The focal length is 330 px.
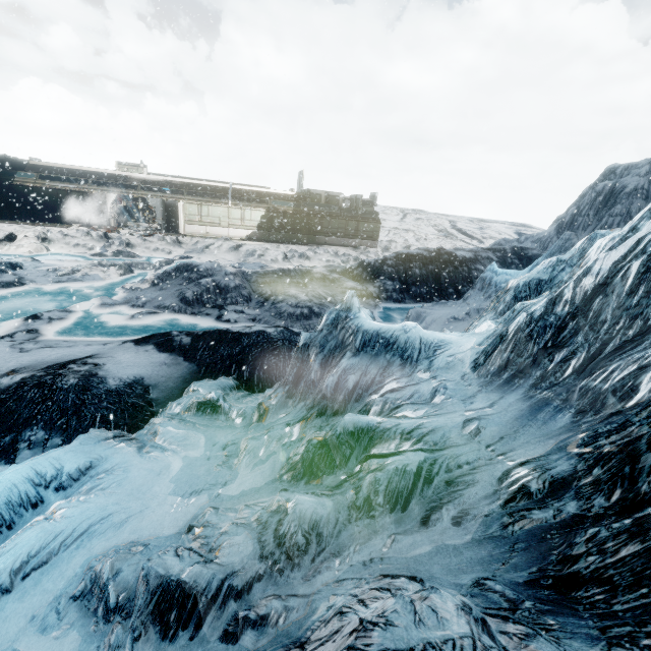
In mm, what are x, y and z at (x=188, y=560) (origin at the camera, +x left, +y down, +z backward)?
(1204, 2073, -2865)

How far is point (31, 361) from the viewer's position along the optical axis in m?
8.09

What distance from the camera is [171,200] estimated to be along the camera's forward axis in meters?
27.5

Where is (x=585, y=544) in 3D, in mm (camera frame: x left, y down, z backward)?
(-1206, 1017, -1511)

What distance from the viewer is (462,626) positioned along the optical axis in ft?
4.04

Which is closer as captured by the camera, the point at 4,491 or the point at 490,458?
the point at 490,458

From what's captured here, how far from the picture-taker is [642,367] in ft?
6.67

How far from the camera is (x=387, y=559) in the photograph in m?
2.22

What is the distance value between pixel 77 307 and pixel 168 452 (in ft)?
35.7

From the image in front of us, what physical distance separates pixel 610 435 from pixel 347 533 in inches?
74.4

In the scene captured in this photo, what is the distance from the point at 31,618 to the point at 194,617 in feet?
7.00

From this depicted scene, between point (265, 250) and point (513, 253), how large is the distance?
1893cm

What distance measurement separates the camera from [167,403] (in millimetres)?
7230

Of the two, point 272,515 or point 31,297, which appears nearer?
point 272,515

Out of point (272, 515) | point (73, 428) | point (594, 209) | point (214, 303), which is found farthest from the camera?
point (594, 209)

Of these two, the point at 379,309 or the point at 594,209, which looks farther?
the point at 594,209

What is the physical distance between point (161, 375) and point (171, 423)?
96.1 inches

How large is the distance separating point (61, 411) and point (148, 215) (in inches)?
1291

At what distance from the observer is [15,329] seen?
33.9 feet

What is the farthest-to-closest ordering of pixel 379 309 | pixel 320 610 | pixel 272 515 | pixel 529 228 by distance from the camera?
pixel 529 228 → pixel 379 309 → pixel 272 515 → pixel 320 610

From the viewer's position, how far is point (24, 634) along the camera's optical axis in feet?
10.2

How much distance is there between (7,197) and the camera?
978 inches

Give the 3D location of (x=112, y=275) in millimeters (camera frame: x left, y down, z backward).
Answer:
(11263, -2661, -17203)
